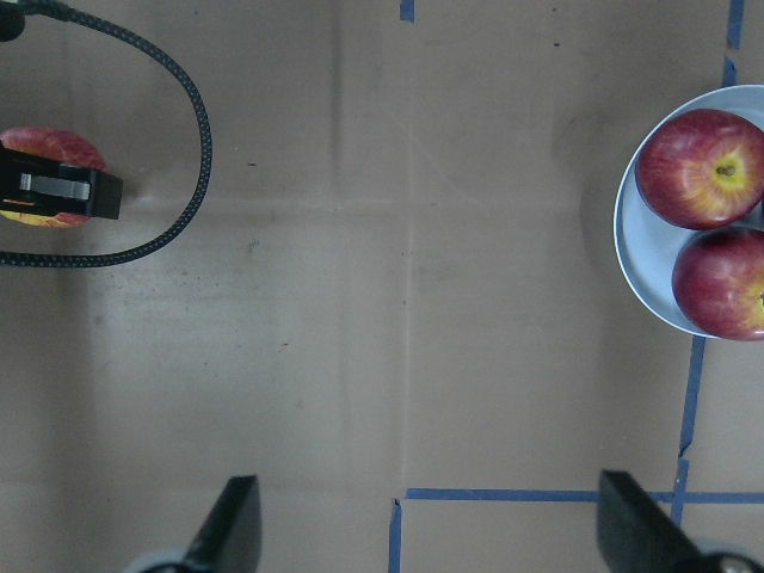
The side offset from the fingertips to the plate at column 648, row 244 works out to 180 mm right.
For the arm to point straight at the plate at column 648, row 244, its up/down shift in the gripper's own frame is 64 mm up.
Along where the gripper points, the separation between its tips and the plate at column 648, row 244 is 256 mm.
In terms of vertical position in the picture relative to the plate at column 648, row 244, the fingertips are further down.
